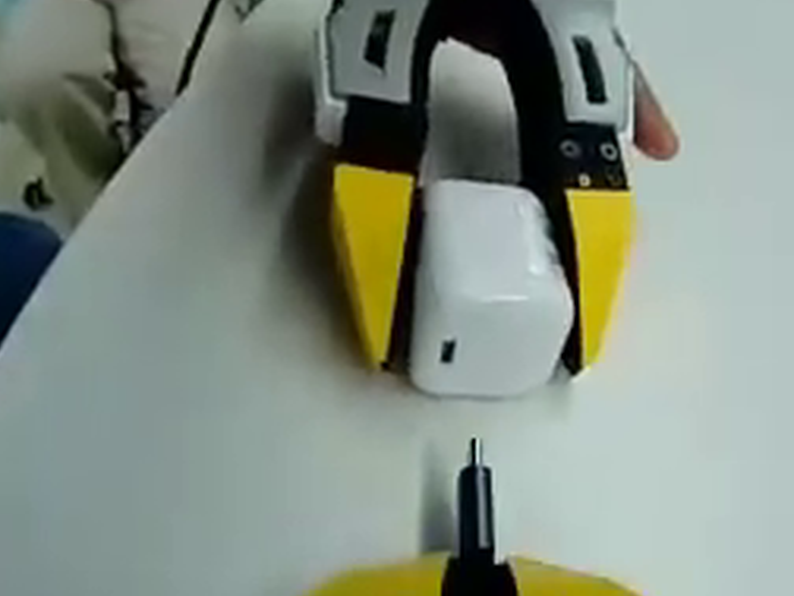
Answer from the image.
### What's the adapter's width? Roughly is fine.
The breadth of the adapter is about 4 cm.

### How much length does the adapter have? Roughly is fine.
The actual length of the adapter is close to 6 cm.

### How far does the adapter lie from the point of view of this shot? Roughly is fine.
From the lens, the adapter is about 15 cm away.

